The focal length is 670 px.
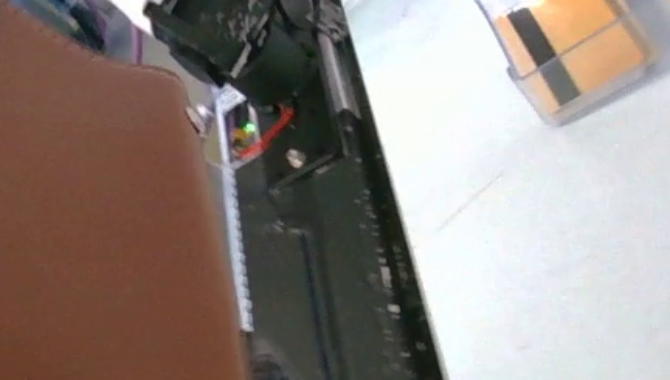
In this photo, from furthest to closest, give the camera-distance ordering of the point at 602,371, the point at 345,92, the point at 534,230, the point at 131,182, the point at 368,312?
the point at 345,92 → the point at 368,312 → the point at 534,230 → the point at 602,371 → the point at 131,182

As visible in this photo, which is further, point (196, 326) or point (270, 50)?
point (270, 50)

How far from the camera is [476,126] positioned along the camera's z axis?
0.48m

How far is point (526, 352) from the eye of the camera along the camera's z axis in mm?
396

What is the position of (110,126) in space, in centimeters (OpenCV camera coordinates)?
(-3.8, -1.1, 10.9)

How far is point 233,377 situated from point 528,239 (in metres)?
0.36

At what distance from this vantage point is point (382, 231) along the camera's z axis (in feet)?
1.59

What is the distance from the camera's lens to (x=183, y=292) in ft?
0.30

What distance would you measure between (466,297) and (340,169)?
5.81 inches

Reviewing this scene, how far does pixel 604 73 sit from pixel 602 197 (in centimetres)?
7.2

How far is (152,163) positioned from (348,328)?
371 mm

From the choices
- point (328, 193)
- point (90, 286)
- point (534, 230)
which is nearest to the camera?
point (90, 286)

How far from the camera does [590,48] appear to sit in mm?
433

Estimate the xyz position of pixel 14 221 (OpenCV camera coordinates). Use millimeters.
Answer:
(-40, 4, 78)

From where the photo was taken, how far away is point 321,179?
53.2 centimetres

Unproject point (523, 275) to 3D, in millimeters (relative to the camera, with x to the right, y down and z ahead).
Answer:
(109, 52, 417)

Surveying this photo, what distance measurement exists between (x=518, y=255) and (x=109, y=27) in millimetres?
488

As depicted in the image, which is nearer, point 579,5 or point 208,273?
point 208,273

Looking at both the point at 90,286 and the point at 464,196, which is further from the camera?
the point at 464,196

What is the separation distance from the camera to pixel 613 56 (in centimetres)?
42.4

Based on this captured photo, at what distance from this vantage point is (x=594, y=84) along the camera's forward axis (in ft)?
1.39

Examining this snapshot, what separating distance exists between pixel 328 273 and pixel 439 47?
0.610ft

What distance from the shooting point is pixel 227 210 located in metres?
0.58
